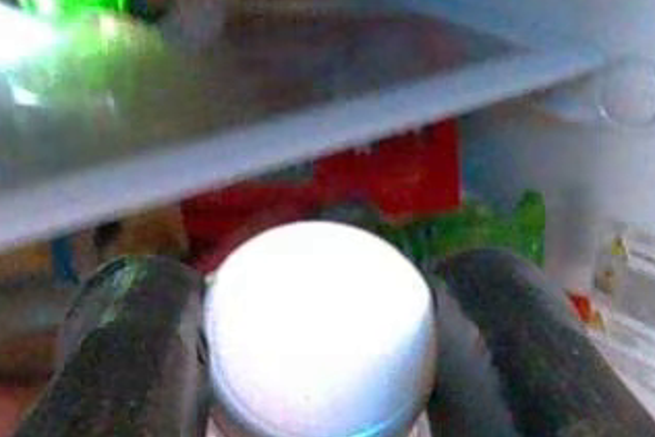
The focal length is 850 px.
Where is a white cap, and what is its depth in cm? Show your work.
Position in the image: (318, 311)
Edge pixels: (209, 354), (432, 343)
Apparent size = sqrt((432 - 209)**2 + (354 - 343)**2) = 223 px
Real size ~ 2.4 cm
Distance = focal length * real size / apparent size = 850 * 2.4 / 223 = 9.1 cm
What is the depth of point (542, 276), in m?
0.094
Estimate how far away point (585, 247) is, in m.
0.592
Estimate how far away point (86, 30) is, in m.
0.596
